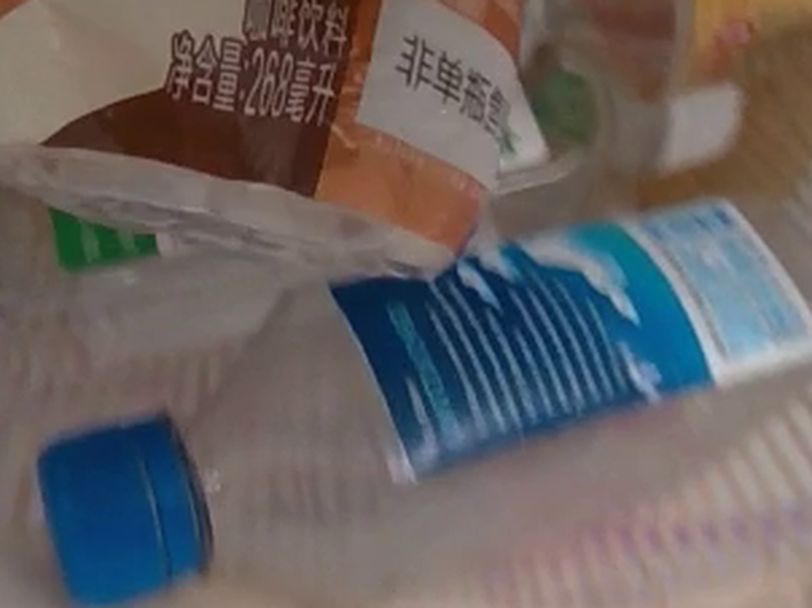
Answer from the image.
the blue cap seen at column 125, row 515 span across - 25 millimetres
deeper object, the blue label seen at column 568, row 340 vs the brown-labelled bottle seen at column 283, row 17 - The blue label
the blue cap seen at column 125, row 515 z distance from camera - 171 millimetres
